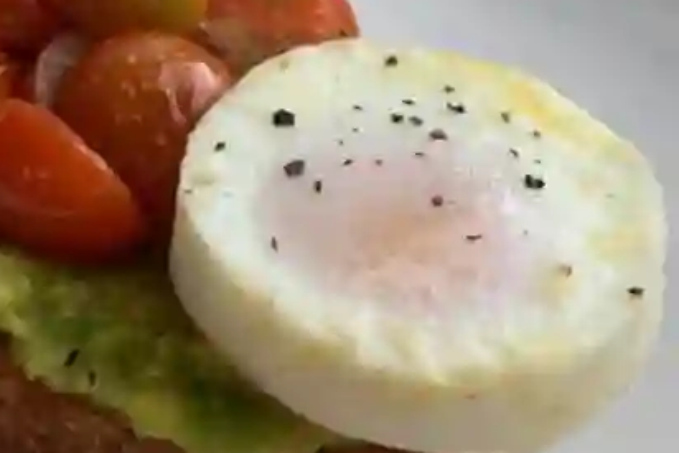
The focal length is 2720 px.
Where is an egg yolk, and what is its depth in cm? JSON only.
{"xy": [399, 229], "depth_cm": 39.4}
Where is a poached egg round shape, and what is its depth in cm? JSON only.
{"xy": [422, 247], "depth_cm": 39.2}
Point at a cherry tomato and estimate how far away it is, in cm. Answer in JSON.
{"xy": [142, 109], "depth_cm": 41.4}
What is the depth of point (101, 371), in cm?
39.2
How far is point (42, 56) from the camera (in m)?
0.433
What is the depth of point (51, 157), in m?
0.404
